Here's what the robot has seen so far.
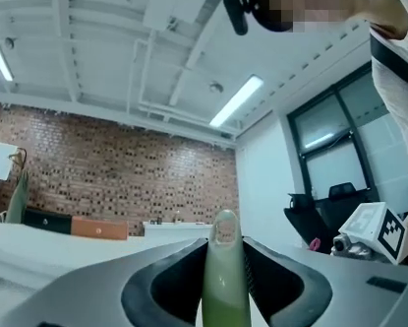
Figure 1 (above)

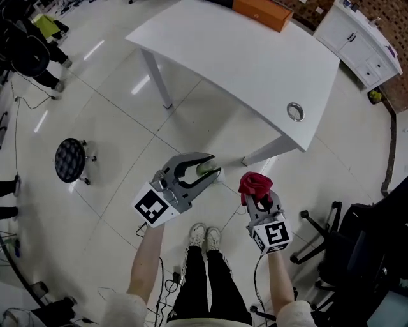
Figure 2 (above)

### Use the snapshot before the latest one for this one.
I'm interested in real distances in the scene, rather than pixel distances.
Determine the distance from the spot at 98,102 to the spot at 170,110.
1.46 meters or so.

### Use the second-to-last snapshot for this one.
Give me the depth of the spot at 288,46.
1.49 meters from the camera.

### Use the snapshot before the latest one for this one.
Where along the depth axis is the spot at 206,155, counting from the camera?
I'd estimate 3.05 meters.

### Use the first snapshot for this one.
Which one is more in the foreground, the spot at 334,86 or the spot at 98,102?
the spot at 334,86

